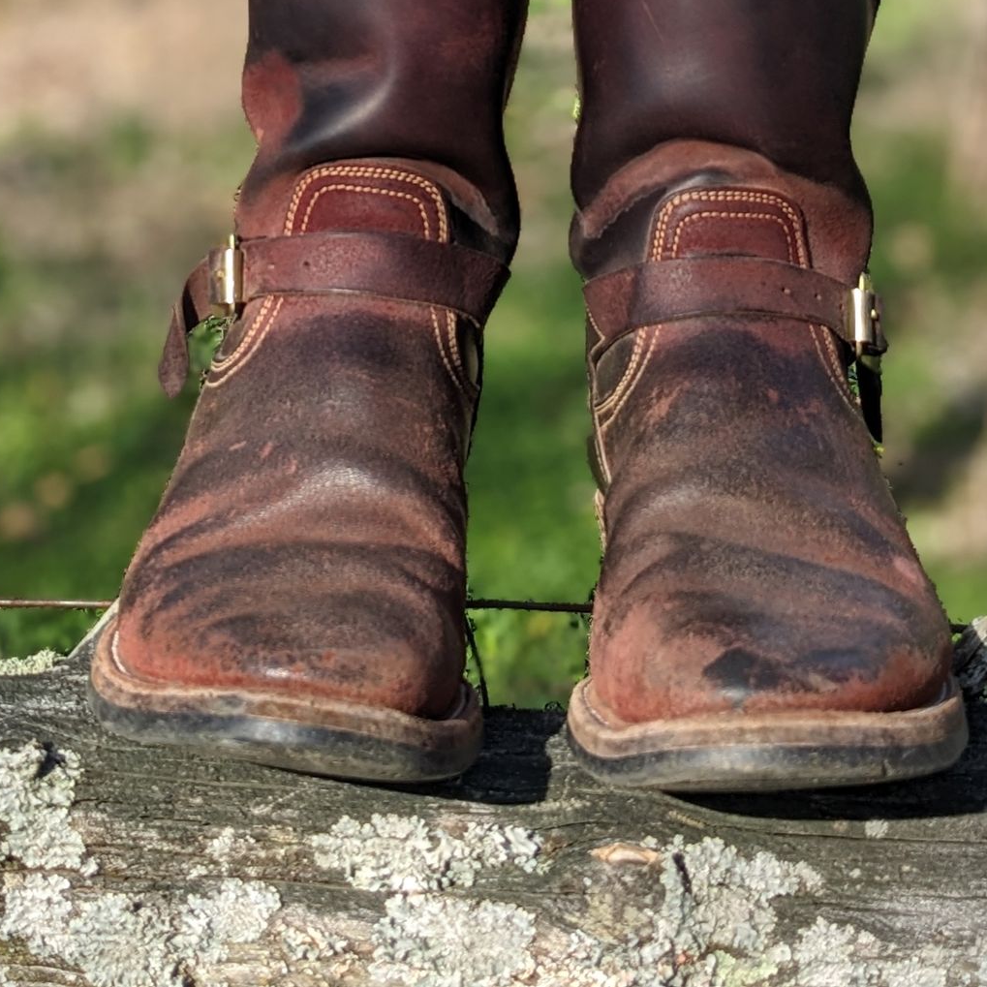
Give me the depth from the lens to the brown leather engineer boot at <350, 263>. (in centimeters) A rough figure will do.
I'd say 75 cm.
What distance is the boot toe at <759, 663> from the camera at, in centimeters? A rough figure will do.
Somewhere near 66 cm.
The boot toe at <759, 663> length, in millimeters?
It measures roughly 96 mm.
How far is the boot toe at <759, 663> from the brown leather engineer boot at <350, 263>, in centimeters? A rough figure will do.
Best guess: 18 cm.
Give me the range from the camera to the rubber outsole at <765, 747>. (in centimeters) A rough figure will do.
Roughly 64 cm.
